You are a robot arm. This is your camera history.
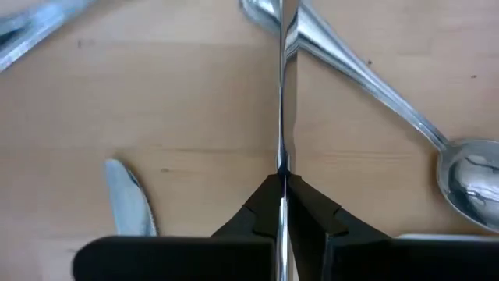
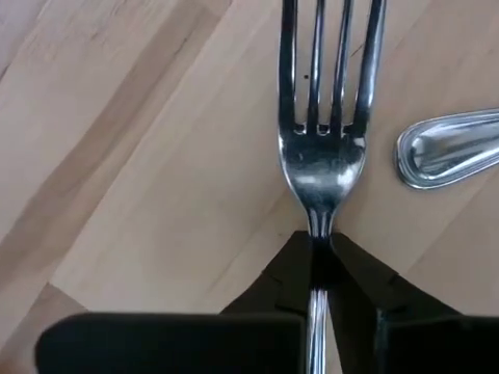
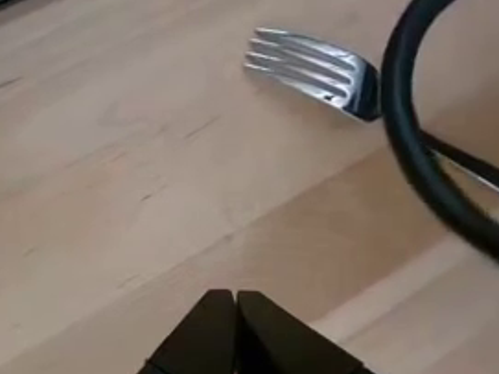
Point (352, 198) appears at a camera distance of 235 millimetres.
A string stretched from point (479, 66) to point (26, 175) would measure 185 millimetres.
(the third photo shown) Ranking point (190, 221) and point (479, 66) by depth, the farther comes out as point (479, 66).
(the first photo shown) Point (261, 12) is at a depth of 108 millimetres.
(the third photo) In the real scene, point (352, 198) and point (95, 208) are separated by 99 millimetres, point to point.
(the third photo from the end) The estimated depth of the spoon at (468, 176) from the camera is 124 millimetres.
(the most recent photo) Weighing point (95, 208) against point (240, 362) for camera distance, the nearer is point (240, 362).
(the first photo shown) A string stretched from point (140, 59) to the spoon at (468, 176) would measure 165 millimetres.
